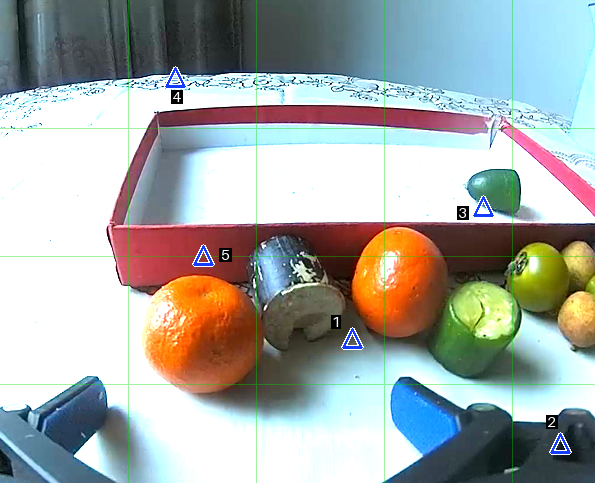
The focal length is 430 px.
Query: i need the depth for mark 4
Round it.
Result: 58 centimetres.
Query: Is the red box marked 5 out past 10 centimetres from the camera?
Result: Yes.
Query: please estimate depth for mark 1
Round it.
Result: 18 centimetres.
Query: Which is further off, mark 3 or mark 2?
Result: Mark 3.
